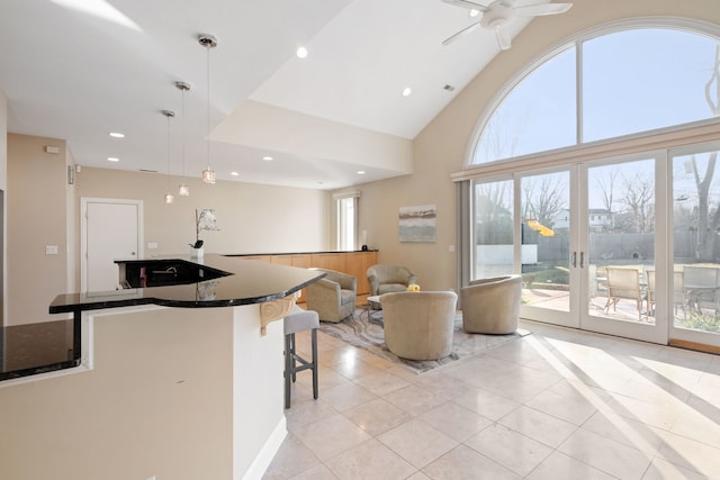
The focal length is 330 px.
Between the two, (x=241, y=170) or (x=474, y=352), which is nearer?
(x=474, y=352)

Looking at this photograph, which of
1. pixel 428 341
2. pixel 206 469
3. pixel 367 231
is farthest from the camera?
pixel 367 231

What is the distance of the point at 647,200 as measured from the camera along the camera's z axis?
4094 mm

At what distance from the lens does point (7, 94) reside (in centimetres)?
297

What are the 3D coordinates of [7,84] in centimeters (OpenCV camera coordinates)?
(-299, -132, 279)

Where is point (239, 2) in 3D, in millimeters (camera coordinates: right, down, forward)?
(-714, -1401, 1941)

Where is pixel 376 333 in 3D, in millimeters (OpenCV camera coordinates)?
(228, 1303, 4590)

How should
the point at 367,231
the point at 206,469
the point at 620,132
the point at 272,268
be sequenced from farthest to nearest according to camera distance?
the point at 367,231 → the point at 620,132 → the point at 272,268 → the point at 206,469

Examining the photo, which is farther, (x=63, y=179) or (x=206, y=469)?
(x=63, y=179)

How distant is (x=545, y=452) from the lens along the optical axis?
2047 mm

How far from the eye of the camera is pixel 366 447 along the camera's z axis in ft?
6.90

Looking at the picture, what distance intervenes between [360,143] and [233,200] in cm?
339

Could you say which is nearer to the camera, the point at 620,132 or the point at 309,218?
the point at 620,132

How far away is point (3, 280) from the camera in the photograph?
298 centimetres

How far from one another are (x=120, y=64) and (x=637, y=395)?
16.1 feet

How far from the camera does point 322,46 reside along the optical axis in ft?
14.1

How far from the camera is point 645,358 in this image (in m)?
3.55

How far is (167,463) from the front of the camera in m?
1.45

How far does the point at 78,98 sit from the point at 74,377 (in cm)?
303

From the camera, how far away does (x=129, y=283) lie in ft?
13.1

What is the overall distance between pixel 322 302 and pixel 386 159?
2.99m

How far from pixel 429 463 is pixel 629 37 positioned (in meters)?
5.49

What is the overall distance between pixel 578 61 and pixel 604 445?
15.9ft
